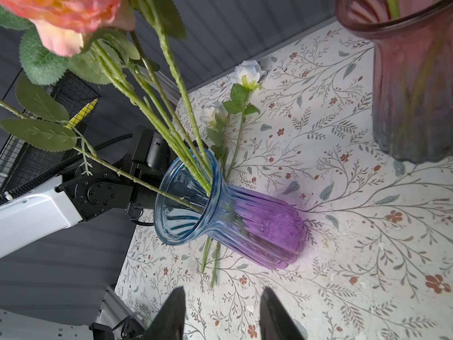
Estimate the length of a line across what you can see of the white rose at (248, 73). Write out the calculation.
Physical size ≈ 6.6 cm
Edge pixels: (235, 68), (260, 78)
Size in the image = sqrt((260 - 235)^2 + (78 - 68)^2) = 27 px
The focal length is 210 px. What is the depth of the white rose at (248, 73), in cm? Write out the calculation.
Depth = focal length * physical size / size in the image = 210 * 6.6 / 27 = 51.3 cm
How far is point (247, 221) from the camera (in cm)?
24.9
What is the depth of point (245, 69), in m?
0.504
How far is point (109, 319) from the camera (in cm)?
63.7
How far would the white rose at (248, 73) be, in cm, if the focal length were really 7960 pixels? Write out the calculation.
Depth = focal length * physical size / size in the image = 7960 * 6.6 / 27 = 1945.8 cm
